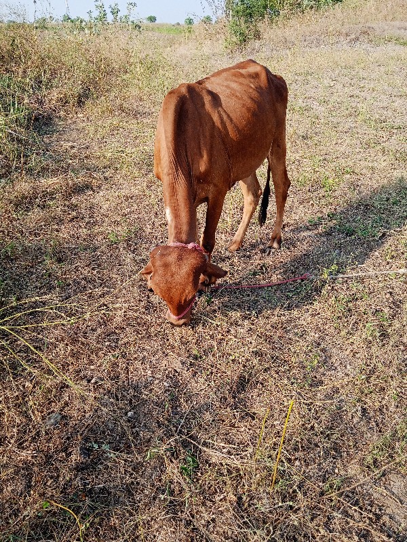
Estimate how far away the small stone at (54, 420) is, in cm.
284.8
